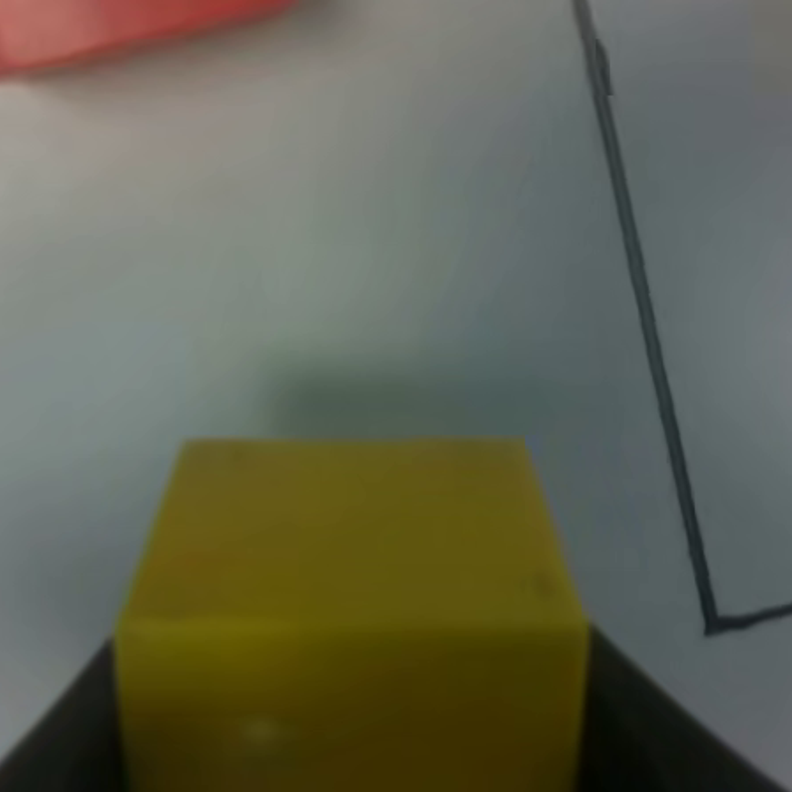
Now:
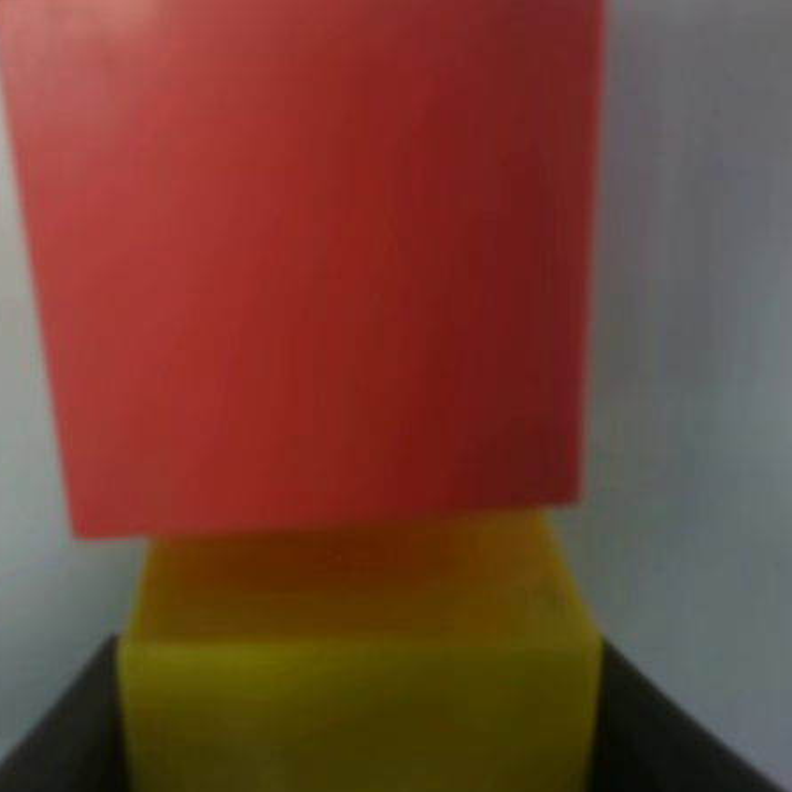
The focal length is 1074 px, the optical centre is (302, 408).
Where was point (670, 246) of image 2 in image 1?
out of view
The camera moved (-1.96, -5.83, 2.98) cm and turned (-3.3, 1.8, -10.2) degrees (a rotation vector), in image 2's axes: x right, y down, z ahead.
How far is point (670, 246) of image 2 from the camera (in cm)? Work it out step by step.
Match in image 1: out of view, so can't triangulate
Depth ≈ 11.7 cm
